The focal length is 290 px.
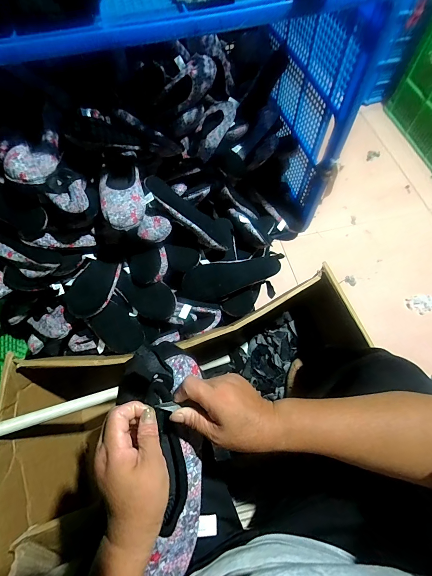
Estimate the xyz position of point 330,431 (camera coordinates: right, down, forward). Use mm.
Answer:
(126, 157, 317)

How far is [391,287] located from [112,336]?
2.883 ft

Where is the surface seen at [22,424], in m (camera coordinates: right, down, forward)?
(-0.359, 0.253, 0.534)

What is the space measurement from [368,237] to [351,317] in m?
0.56

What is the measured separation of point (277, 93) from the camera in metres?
0.97

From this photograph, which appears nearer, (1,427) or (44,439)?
(1,427)

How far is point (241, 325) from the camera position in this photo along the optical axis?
0.62 m

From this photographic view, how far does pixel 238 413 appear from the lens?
315 mm

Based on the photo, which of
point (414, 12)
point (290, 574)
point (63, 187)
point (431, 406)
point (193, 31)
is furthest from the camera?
point (414, 12)

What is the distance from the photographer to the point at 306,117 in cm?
86.7

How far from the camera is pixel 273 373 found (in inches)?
31.39

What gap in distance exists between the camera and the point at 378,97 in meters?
1.42

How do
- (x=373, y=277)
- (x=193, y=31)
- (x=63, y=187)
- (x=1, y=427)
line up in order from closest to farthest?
(x=193, y=31)
(x=1, y=427)
(x=63, y=187)
(x=373, y=277)

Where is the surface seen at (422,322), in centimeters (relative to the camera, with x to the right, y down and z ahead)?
(65.0, 10.9, 90.9)

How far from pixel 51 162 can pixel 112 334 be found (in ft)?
1.28

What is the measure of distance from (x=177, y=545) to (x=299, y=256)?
35.26 inches

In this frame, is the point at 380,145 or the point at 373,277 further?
the point at 380,145

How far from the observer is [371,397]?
1.111 feet

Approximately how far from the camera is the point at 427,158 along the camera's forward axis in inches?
49.88

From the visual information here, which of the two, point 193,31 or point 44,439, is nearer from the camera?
point 193,31

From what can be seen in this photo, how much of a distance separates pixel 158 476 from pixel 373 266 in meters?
0.97

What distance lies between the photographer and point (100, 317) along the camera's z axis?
71.2cm

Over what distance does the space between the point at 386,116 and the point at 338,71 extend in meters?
0.91
